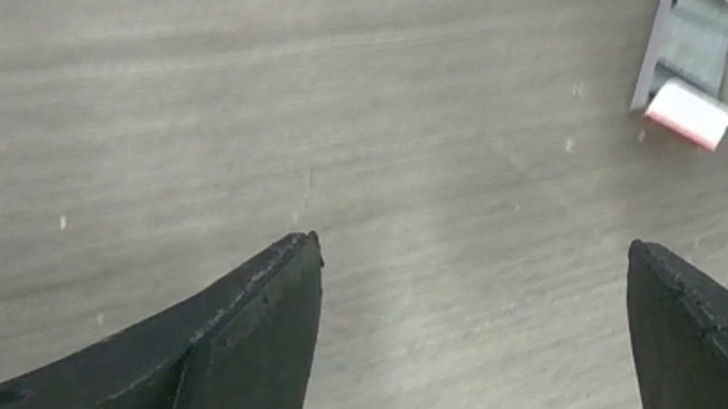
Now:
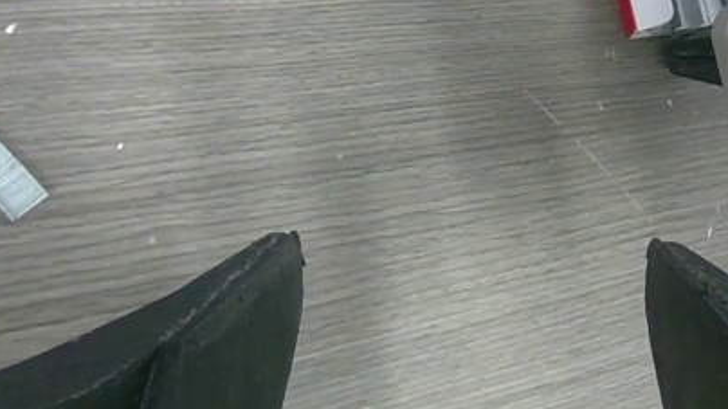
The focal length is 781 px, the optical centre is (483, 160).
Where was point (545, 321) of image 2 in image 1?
[516, 374]
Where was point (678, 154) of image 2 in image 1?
[652, 190]
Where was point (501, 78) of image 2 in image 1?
[463, 124]
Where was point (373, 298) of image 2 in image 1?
[335, 362]
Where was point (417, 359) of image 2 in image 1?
out of view
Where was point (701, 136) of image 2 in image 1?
[676, 169]
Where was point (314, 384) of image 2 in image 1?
out of view
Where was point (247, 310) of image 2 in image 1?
on the gripper
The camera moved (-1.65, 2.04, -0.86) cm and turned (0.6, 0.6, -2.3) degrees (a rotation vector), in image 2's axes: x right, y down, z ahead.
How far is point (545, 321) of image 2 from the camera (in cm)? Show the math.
Match in image 1: (516, 374)
Lens distortion: small
Corrected for the turn = (516, 374) rotated by (-0.6, -0.6, 2.3) degrees = (499, 384)
Shift in y = 384 - 321 = 63 px
Pixels from centre = 384 - 160 = 224 px
Depth = (focal length * move down - pixels from centre * move ahead) / shift = (781 * 2.04 - 224 * (-0.86)) / 63 = (1593.24 - (-192.64)) / 63 = 1785.88 / 63 = 28.3 cm
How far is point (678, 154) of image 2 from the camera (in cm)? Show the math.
Match in image 1: (652, 190)
Lens distortion: small
Corrected for the turn = (652, 190) rotated by (-0.6, -0.6, 2.3) degrees = (642, 205)
Shift in y = 205 - 154 = 51 px
Pixels from centre = 205 - 160 = 45 px
Depth = (focal length * move down - pixels from centre * move ahead) / shift = (781 * 2.04 - 45 * (-0.86)) / 51 = (1593.24 - (-38.7)) / 51 = 1631.94 / 51 = 32.0 cm
